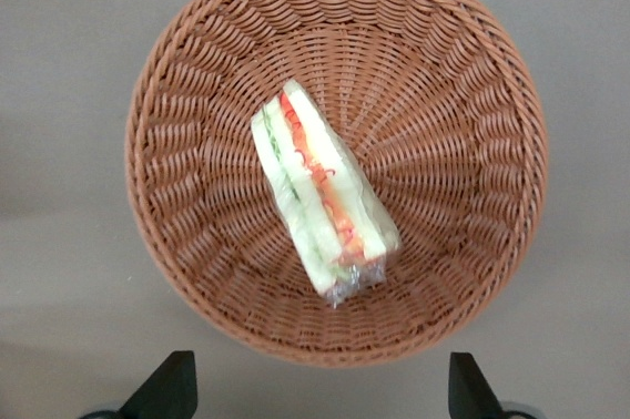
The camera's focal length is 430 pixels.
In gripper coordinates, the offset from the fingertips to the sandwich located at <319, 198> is 0.01 m to the left, 0.05 m up and 0.10 m forward.
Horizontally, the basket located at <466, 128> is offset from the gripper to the right.
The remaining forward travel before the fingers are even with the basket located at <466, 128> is 0.18 m.
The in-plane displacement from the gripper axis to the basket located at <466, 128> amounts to 0.10 m to the right and 0.09 m up.
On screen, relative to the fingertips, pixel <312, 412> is lower.
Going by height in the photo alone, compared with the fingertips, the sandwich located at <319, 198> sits higher.
